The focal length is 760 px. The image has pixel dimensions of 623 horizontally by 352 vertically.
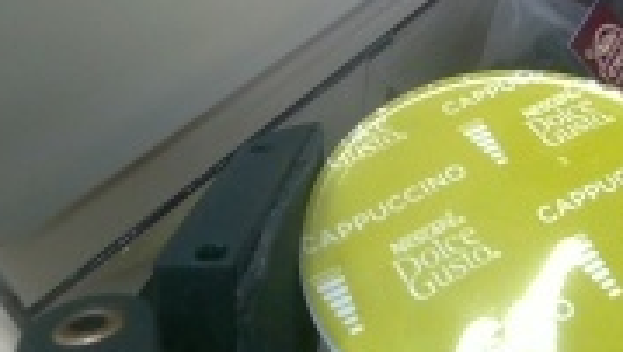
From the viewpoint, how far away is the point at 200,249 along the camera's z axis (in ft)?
0.229

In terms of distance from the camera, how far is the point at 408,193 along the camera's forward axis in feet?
0.267

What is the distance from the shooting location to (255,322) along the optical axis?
0.069 m

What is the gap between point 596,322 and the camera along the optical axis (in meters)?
0.068

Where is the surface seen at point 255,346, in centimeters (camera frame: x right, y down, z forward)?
(-0.4, 1.5, 6.9)

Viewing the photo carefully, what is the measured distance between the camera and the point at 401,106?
90 mm

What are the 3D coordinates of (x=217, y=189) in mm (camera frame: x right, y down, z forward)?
(-9, 1, 80)

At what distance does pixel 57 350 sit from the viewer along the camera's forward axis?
0.213 feet

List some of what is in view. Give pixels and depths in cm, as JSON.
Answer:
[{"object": "yellow-green coffee capsule", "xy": [530, 252], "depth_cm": 7.4}, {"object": "tea bag", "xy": [617, 36], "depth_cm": 14.9}]

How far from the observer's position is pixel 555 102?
86mm

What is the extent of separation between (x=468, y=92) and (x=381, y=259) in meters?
0.026

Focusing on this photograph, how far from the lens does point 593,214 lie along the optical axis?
0.247 ft
